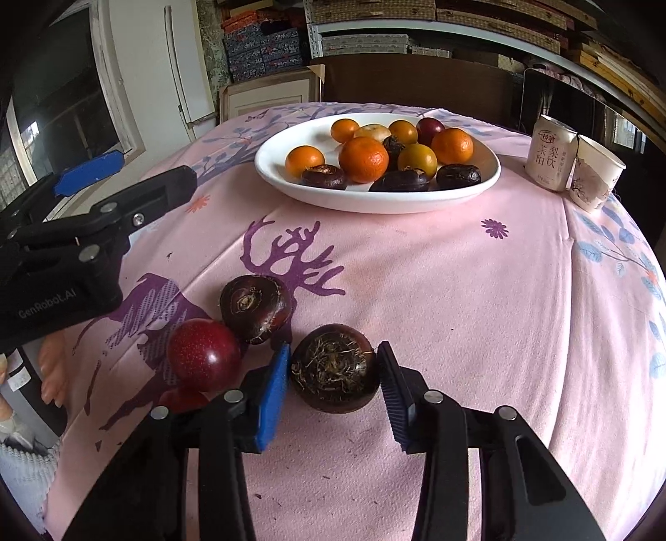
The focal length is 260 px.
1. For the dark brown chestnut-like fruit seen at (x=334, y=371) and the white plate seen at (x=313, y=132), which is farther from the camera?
the white plate
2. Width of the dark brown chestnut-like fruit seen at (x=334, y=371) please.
about 3.9 cm
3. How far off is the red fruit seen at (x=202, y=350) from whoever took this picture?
about 10.4 cm
